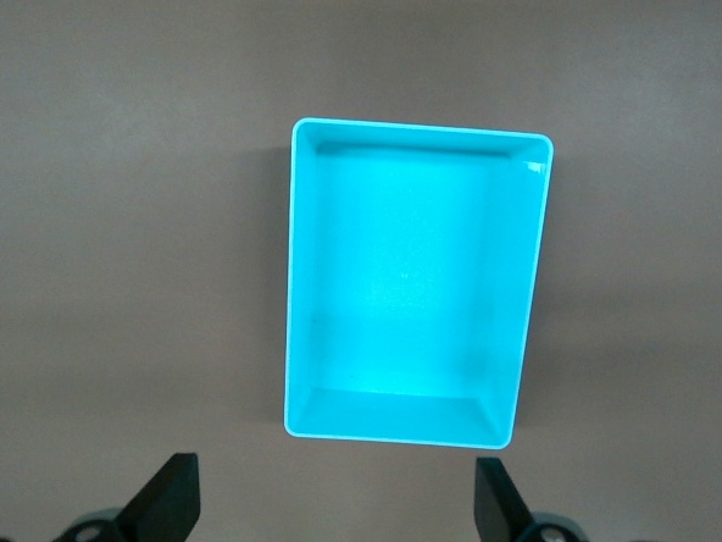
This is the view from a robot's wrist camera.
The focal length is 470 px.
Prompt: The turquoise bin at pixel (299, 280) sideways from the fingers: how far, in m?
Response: Approximately 0.061 m to the left.

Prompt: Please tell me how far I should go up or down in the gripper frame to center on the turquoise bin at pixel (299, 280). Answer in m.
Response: It's 0.037 m up.

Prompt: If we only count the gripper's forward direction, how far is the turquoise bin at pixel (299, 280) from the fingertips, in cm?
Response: Close to 32.6 cm.

